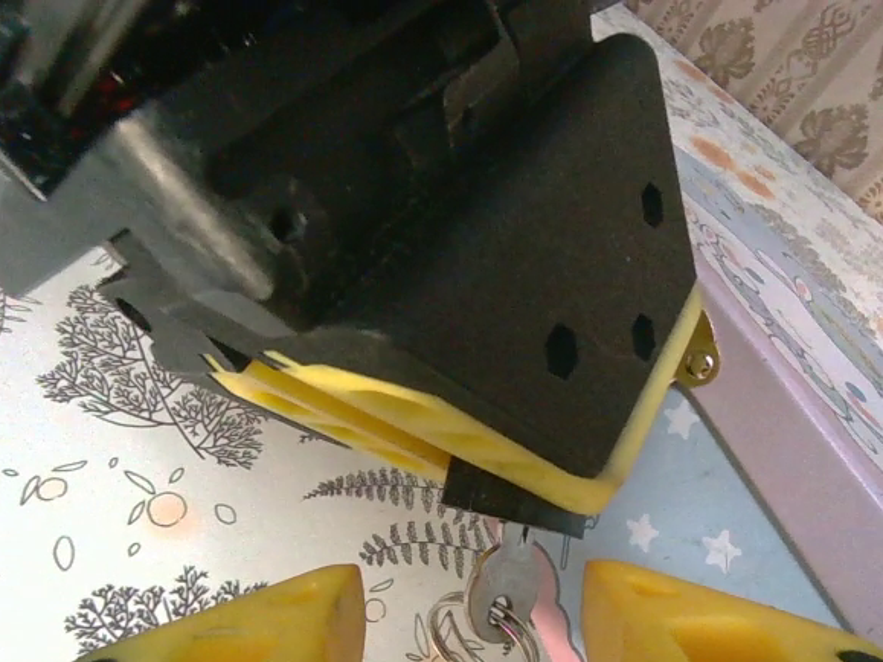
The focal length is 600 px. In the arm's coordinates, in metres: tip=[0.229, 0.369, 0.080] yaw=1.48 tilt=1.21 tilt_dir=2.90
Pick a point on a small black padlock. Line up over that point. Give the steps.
Small black padlock: at (519, 505)
Spot straight below the gripper: (474, 592)
Error right in the image ≈ 0.004 m
Error up in the image ≈ 0.010 m
Image right, in the arm's axes = (cos(yaw), sin(yaw)) = (cos(1.48), sin(1.48)) = (0.091, 0.996)
Image up, in the arm's axes = (-sin(yaw), cos(yaw)) = (-0.996, 0.091)
Move = error right * image right + error up * image up = 0.004 * (0.091, 0.996) + 0.010 * (-0.996, 0.091) = (-0.010, 0.005) m
Goal = tip + move = (0.229, 0.369) + (-0.010, 0.005) = (0.219, 0.374) m
Distance to move = sqrt((-0.010)^2 + 0.005^2) = 0.011 m
Lined up to begin with (within 0.02 m)? 0.011 < 0.02, so yes
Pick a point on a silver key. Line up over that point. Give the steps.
Silver key: at (507, 586)
Spot straight below the gripper: (474, 592)
Error right in the image ≈ 0.011 m
Error up in the image ≈ 0.007 m
Image right, in the arm's axes = (cos(yaw), sin(yaw)) = (cos(1.48), sin(1.48)) = (0.091, 0.996)
Image up, in the arm's axes = (-sin(yaw), cos(yaw)) = (-0.996, 0.091)
Move = error right * image right + error up * image up = 0.011 * (0.091, 0.996) + 0.007 * (-0.996, 0.091) = (-0.006, 0.012) m
Goal = tip + move = (0.229, 0.369) + (-0.006, 0.012) = (0.223, 0.381) m
Distance to move = sqrt((-0.006)^2 + 0.012^2) = 0.013 m
Lined up to begin with (within 0.02 m)? 0.013 < 0.02, so yes
